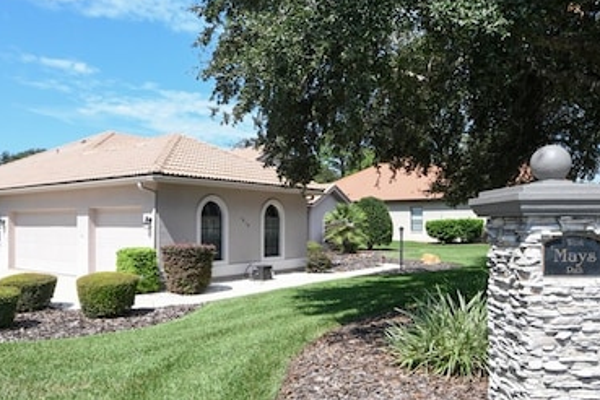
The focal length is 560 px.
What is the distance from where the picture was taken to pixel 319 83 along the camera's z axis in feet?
27.1

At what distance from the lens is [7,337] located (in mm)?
9002

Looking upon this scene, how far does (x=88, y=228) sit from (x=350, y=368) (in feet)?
41.8

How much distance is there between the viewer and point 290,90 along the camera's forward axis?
291 inches

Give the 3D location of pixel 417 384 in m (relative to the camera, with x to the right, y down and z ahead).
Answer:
(1.18, 1.87, 5.63)

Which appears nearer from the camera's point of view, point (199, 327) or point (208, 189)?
point (199, 327)

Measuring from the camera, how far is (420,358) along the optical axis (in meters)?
6.04

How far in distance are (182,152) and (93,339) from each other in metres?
9.74

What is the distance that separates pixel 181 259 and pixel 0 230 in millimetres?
11503

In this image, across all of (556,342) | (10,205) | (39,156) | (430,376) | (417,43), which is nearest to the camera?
(556,342)

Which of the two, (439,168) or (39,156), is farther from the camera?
(39,156)

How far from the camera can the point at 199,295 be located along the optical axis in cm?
1387

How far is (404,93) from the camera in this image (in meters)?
8.89

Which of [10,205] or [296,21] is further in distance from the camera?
[10,205]

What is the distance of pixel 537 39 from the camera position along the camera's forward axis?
23.3 ft

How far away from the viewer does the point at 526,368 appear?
4.56m

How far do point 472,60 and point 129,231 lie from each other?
11.3 meters

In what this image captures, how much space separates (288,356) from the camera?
702 cm

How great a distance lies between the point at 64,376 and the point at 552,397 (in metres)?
5.32

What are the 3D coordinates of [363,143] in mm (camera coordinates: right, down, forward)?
(1213, -1077, 10681)

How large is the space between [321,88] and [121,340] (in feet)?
16.1

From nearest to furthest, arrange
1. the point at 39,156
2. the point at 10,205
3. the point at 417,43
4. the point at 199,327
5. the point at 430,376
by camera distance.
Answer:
the point at 430,376, the point at 417,43, the point at 199,327, the point at 10,205, the point at 39,156

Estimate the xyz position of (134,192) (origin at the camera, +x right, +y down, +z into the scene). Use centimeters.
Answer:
(-463, -20, 1549)
